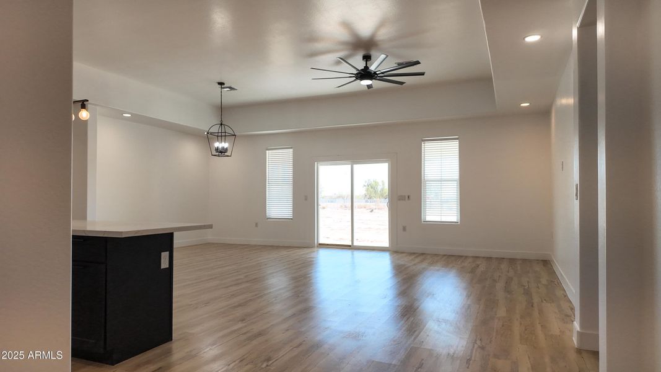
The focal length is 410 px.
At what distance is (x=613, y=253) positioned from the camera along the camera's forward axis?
7.01 feet

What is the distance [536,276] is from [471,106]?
3.30m

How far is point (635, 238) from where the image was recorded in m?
2.08

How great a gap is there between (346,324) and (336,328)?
0.51 ft

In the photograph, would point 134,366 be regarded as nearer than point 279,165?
Yes

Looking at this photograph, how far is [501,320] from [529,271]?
9.62 feet

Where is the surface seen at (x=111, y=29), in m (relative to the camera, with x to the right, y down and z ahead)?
(-2.75, -1.96, 5.14)

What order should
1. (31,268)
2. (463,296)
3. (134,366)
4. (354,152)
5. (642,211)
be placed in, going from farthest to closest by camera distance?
(354,152), (463,296), (134,366), (642,211), (31,268)

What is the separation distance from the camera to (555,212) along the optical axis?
6582mm

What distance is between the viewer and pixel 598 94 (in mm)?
2330

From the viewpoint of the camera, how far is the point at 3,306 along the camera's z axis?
1219 millimetres

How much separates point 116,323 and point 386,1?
3.92 meters

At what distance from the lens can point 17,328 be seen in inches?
49.2

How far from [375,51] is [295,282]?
11.3 feet

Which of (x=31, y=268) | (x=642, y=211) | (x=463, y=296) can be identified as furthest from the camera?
(x=463, y=296)

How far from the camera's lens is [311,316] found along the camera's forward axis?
391cm

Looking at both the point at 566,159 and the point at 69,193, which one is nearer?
the point at 69,193

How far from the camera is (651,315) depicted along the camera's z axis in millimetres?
1991

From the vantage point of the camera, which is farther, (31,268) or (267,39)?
(267,39)

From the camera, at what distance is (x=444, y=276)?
593 cm

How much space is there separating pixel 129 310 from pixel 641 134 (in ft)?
10.9

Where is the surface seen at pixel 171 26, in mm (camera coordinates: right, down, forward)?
(-1971, -1967, 5070)

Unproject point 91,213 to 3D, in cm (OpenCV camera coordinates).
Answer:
(-410, 47, 703)
